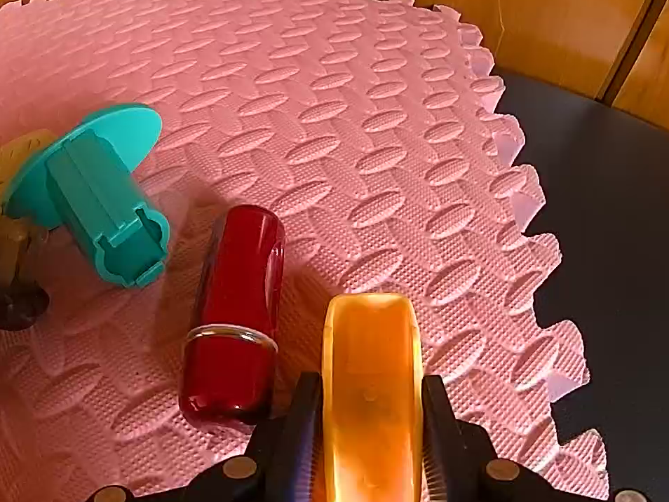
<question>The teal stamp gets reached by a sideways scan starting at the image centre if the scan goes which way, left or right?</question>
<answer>Left</answer>
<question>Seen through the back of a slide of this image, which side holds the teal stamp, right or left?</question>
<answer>Right</answer>
